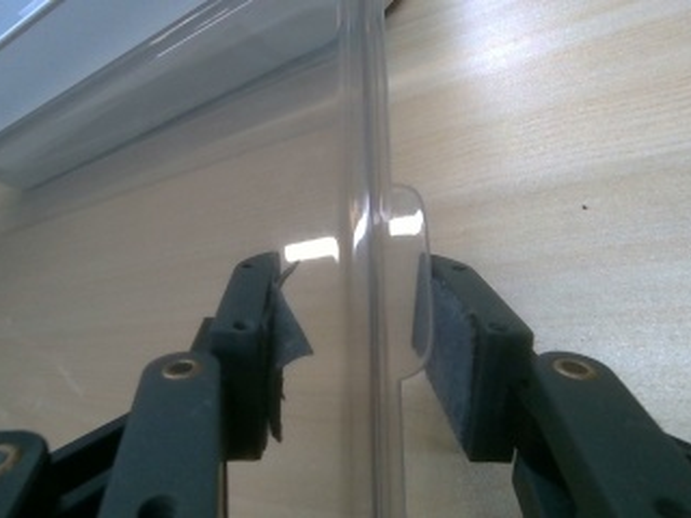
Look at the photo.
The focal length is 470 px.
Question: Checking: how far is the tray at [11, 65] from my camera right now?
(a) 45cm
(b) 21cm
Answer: b

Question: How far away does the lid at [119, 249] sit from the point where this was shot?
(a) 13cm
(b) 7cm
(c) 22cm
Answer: c

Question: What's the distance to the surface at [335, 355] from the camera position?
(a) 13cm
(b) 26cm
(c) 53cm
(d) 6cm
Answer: a

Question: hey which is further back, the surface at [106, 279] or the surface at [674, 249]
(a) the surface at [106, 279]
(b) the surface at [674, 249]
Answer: a

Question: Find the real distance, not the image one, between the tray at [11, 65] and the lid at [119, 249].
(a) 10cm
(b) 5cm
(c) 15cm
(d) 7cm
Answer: a

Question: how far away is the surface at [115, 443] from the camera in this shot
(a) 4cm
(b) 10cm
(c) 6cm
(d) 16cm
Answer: c

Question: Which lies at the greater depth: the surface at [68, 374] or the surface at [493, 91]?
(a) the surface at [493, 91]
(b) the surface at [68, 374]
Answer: b

